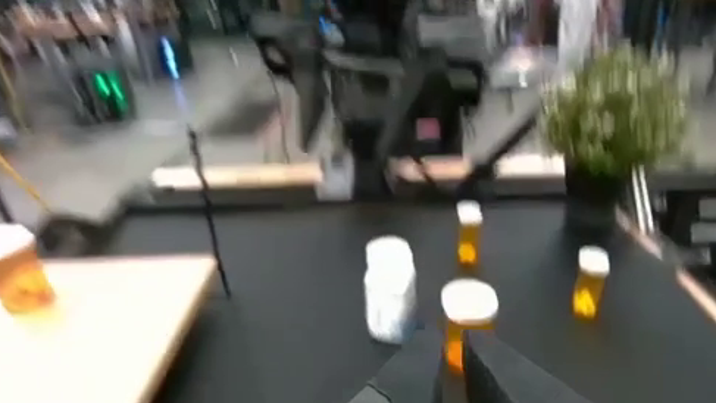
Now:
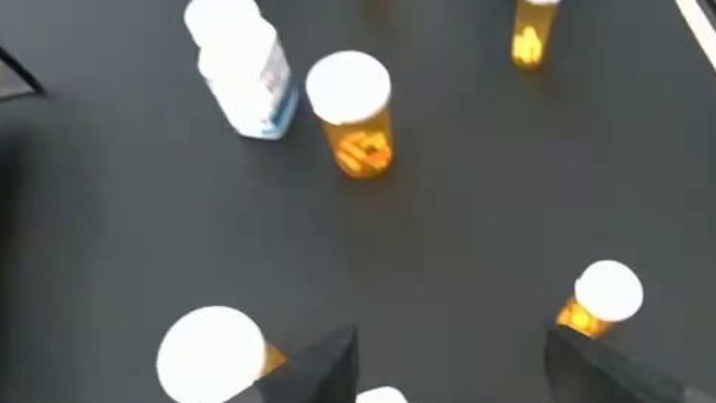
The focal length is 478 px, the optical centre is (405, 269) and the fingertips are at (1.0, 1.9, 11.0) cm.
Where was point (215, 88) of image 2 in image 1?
[369, 298]
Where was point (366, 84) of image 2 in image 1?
[482, 298]
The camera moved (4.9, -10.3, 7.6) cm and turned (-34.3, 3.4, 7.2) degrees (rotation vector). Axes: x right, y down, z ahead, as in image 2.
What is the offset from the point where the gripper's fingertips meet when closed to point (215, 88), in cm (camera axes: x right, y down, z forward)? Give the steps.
In image 1: (369, 298)
Lens distortion: small
Corrected for the turn = (369, 298) rotated by (34.3, -3.4, -7.2) degrees = (315, -9)
Disparity in x = 315 − 215 = 100 px
Pixels from centre = 315 − 405 = -90 px
Depth = (focal length × move right − pixels from centre × move ahead) / disparity = (478 × 4.9 − (-90) × 7.6) / 100 = (2342.2 − (-684)) / 100 = 3026.2 / 100 = 30.3 cm
Right of the camera = (x − centre x) × depth / focal length = (215 − 405) × 30.3 / 478 = -12.0 cm
Down from the camera = (y − centre y) × depth / focal length = (88 − 269) × 30.3 / 478 = -11.5 cm
Offset = (right, down, depth) − fingertips = (-12.0, -11.5, 30.3) − (1.0, 1.9, 11.0) = (-13.0, -13.4, 19.3) cm
Would the fingertips close on that exact spot? no
